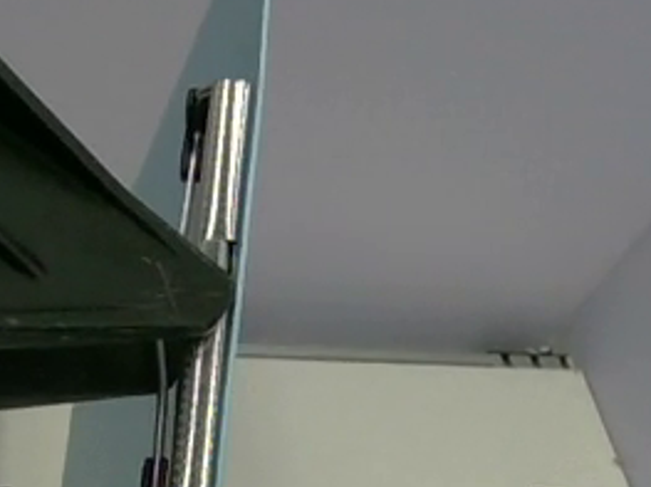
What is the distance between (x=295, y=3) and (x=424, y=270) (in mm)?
272

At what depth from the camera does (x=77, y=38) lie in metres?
0.541

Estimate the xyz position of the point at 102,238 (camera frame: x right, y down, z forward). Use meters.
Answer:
(-0.039, -0.001, 0.169)

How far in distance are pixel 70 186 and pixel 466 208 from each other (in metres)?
0.563

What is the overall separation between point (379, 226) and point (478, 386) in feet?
0.548

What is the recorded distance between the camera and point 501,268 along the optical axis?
30.63 inches

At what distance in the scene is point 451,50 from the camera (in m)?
0.604

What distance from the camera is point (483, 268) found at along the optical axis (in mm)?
773

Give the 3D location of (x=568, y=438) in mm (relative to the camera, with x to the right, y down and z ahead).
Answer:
(193, 157, 773)

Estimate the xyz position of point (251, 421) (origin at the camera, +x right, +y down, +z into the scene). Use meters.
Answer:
(-0.053, 0.126, 0.679)

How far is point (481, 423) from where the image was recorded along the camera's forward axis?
2.466 feet

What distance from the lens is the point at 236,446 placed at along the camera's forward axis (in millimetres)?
661

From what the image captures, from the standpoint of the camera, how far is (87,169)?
0.170 m

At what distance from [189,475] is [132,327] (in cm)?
2.7

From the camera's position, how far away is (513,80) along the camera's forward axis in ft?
2.073

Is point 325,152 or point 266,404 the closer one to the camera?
point 325,152

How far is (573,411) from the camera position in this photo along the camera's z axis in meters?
0.797

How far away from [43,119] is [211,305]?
4.3 centimetres

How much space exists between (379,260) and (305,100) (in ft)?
0.565
